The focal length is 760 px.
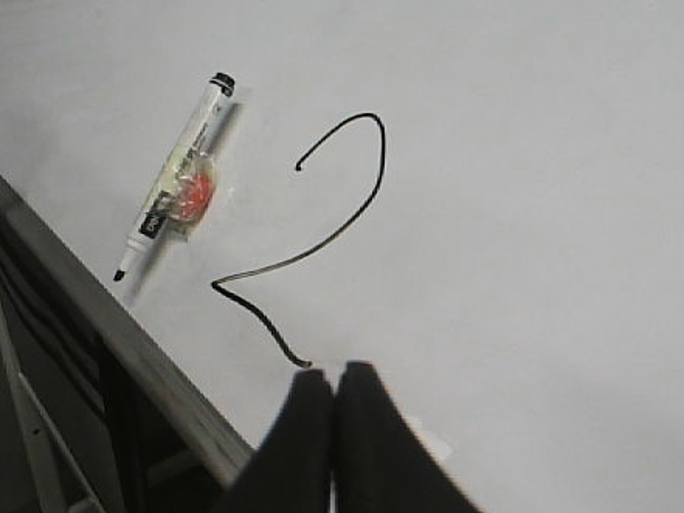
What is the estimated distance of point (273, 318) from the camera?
382 millimetres

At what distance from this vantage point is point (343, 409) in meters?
0.098

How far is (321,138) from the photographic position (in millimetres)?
412

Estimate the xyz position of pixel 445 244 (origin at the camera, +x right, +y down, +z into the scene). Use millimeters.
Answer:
(46, -6, 338)

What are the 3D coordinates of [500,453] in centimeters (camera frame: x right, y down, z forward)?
(5.9, 7.3, 28.9)

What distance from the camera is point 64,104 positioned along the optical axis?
0.614 meters

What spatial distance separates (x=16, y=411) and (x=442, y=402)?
1.062 metres

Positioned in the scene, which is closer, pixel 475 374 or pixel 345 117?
pixel 475 374

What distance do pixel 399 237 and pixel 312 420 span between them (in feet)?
0.865

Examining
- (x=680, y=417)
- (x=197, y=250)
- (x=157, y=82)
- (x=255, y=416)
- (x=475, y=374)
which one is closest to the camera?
(x=680, y=417)

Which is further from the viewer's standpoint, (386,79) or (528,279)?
(386,79)

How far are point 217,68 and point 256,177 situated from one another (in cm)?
11.1

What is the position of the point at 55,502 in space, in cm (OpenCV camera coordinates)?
(-47.3, 40.5, 128.6)

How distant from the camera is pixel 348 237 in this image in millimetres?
373

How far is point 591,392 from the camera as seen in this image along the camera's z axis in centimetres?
27.7

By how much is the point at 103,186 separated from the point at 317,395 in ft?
1.513

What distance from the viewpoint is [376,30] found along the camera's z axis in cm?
42.1

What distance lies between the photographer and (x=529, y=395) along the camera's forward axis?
0.290 meters

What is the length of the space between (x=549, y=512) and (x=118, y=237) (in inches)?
12.81

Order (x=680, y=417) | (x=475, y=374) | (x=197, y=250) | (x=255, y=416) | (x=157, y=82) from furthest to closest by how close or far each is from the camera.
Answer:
1. (x=157, y=82)
2. (x=197, y=250)
3. (x=255, y=416)
4. (x=475, y=374)
5. (x=680, y=417)

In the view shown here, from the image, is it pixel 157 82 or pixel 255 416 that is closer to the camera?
pixel 255 416

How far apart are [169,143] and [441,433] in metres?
0.287

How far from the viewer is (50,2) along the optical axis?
2.327 feet
